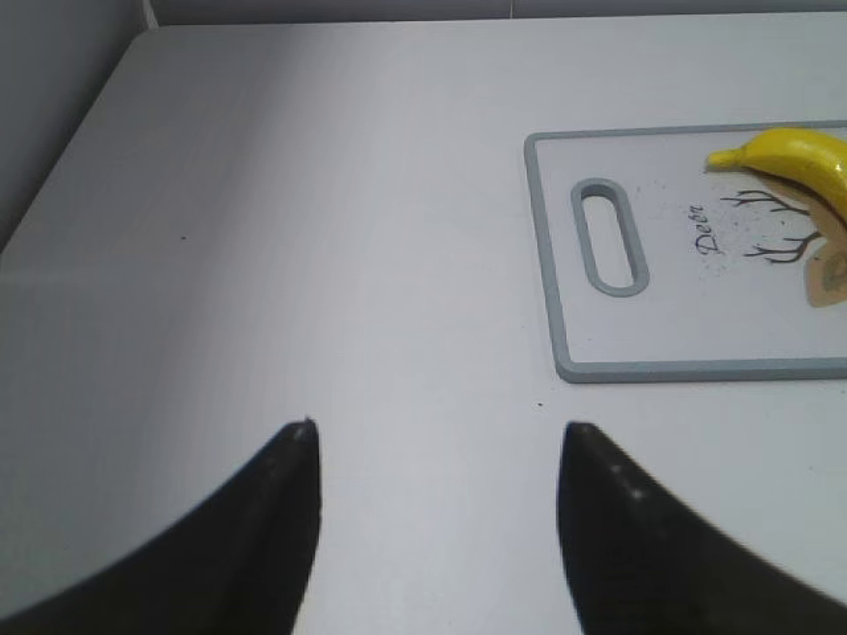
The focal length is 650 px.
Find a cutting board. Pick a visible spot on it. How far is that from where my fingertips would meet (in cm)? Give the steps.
Where the fingertips would meet: pixel (439, 473), depth: about 12.0 cm
Cutting board: pixel (710, 304), depth: about 41.0 cm
Ahead = object depth - fingertip depth = 41.0 - 12.0 = 29.0 cm
Right of the fingertips: about 17.5 cm
Down from the fingertips: about -2.8 cm
Distance = sqrt(ahead^2 + right^2 + down^2) = sqrt(29.0^2 + 17.5^2 + (-2.8)^2) = 34.0 cm
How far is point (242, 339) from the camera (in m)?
0.415
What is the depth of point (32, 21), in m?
0.517
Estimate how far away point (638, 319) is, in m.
0.404
